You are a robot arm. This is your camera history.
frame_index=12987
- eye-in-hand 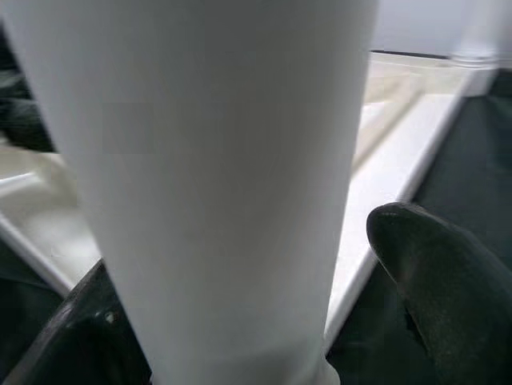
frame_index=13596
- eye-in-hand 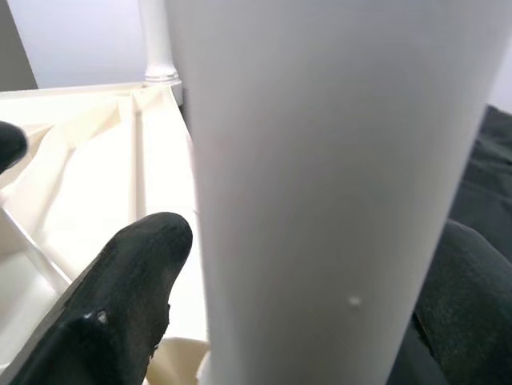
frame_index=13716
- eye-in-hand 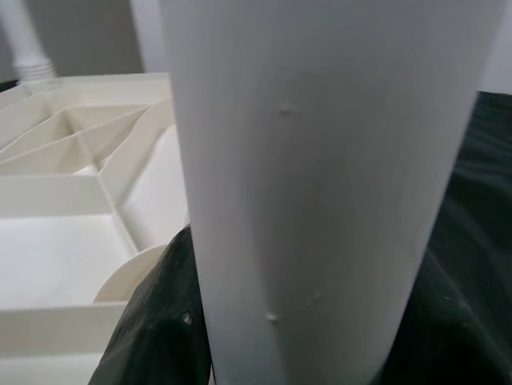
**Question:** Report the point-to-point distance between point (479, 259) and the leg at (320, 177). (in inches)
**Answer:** About 8 in

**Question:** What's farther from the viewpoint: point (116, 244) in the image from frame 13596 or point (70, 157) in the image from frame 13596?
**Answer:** Point (70, 157) in the image from frame 13596

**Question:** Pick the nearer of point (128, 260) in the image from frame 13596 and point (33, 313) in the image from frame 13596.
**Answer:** Point (128, 260) in the image from frame 13596

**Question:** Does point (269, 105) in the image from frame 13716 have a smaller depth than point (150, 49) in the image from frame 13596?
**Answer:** Yes

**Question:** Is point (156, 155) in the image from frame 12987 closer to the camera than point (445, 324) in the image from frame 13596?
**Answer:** Yes

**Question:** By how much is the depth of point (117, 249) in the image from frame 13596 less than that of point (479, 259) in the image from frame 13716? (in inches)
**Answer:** 5 in

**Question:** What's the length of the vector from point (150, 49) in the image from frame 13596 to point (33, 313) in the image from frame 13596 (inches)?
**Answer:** About 16 in

